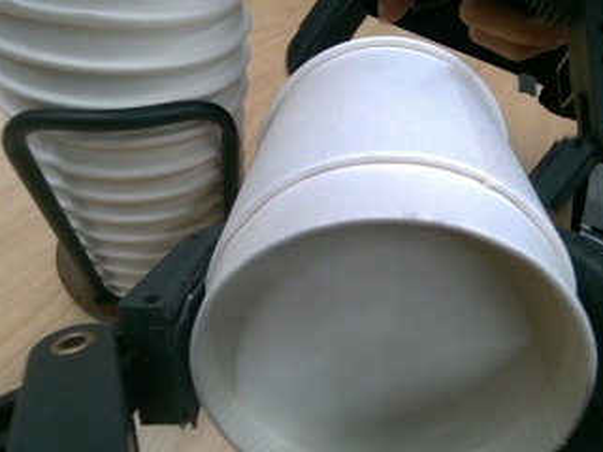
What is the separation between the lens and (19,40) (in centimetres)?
11.7

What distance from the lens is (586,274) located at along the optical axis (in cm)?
7.2

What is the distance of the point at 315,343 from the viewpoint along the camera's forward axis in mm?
72

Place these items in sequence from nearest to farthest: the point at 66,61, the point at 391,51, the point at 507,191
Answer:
the point at 507,191 < the point at 391,51 < the point at 66,61

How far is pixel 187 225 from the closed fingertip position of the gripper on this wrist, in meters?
0.095

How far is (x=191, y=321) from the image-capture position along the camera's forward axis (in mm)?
76

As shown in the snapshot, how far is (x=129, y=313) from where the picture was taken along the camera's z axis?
0.228ft

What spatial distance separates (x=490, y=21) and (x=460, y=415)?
0.160m

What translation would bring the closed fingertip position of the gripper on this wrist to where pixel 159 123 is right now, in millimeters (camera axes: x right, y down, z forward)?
(-64, -40, 19)

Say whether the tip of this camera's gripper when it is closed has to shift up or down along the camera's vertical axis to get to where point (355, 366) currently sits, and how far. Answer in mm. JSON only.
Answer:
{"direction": "down", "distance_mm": 18}

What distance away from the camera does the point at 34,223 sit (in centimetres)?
25.3

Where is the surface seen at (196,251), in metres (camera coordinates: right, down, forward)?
(-0.021, 0.005, 0.086)

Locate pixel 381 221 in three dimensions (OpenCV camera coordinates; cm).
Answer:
(1.1, -0.1, 5.5)

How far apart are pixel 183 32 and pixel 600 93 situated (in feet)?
0.417

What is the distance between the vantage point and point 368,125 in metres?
0.071

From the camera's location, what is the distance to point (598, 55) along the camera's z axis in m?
0.117

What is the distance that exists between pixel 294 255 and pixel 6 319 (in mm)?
212

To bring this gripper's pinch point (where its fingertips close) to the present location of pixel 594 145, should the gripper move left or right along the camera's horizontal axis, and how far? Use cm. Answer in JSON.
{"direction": "right", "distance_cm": 7.3}

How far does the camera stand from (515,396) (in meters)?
0.072

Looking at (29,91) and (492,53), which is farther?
(492,53)

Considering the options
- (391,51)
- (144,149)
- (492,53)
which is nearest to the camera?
(391,51)

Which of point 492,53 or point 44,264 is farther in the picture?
point 44,264

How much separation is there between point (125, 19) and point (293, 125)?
6.2 cm

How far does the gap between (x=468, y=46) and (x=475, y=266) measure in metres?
0.174

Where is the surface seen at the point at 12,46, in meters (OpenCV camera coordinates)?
(-0.078, -0.049, 0.117)

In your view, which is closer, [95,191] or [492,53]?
[95,191]

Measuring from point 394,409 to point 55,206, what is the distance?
0.459 ft
